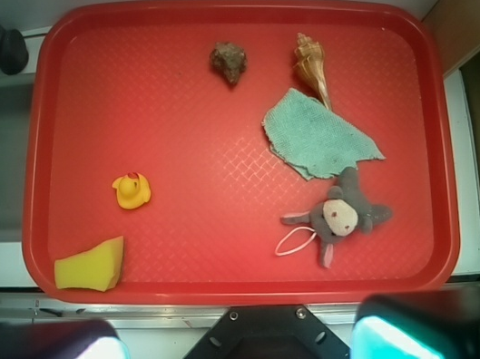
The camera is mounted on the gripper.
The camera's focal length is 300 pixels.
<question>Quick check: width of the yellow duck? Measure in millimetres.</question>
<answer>33 mm</answer>
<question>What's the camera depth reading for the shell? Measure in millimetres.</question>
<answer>277 mm</answer>
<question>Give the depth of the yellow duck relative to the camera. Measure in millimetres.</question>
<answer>277 mm</answer>
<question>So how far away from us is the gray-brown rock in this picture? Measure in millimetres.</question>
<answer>277 mm</answer>
